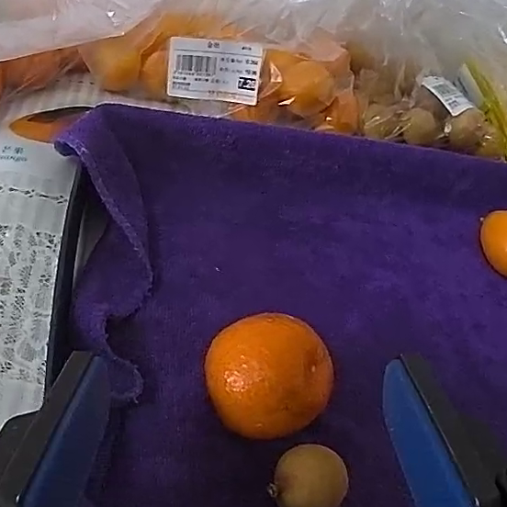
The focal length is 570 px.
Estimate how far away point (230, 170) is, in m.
0.276
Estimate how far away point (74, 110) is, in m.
0.312
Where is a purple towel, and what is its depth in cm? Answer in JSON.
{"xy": [228, 217], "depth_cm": 26.8}
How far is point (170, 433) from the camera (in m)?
0.180
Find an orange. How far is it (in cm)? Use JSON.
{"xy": [268, 370], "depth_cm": 16.8}
